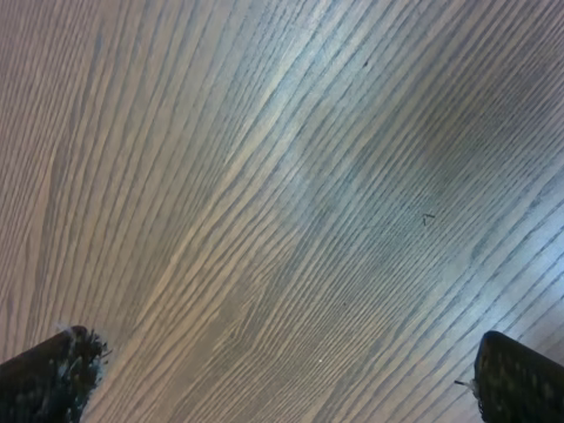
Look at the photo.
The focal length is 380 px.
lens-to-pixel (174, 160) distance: 11 in.
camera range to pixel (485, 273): 10 in.
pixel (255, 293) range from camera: 12 in.
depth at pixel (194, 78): 10 in.
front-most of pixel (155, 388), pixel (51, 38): Pixel (51, 38).
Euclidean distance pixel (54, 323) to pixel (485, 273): 15 in.
